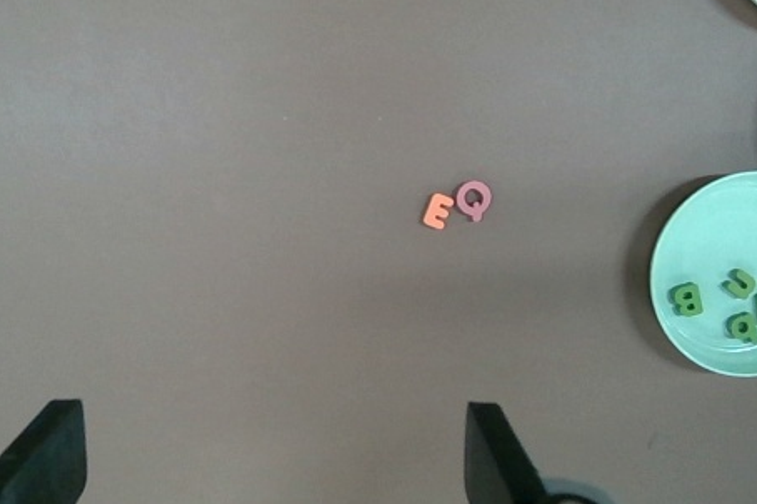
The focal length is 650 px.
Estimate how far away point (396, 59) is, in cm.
61.3
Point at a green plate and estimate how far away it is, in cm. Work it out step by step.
Location: (711, 339)
Opposite edges: (746, 172), (746, 376)
Span in pixels = 376 - 172 = 204 px
Actual span ≈ 19.9 cm
Depth = focal length · actual span / span in pixels = 650 · 19.9 / 204 = 63.4 cm
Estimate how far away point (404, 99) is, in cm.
61.7
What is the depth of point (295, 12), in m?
0.608
